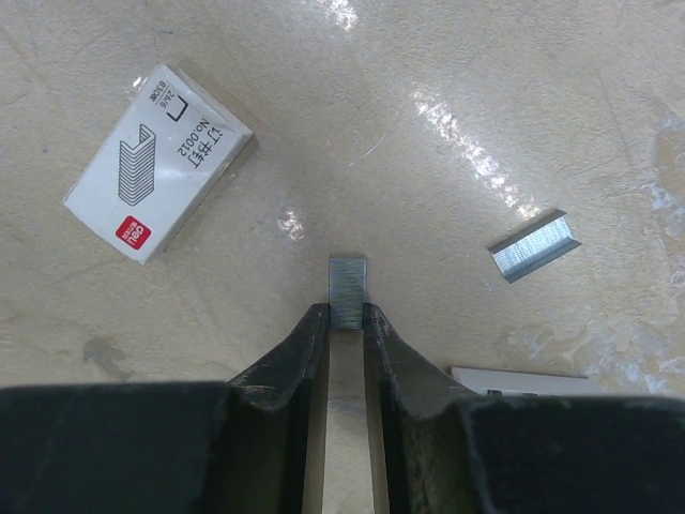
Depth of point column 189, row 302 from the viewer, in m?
About 0.154 metres
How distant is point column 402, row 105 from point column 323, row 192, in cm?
About 3.7 centimetres
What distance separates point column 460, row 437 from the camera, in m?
About 0.034 metres
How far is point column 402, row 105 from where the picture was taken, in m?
About 0.132 metres
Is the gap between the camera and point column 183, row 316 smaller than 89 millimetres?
No
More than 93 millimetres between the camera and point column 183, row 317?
Yes
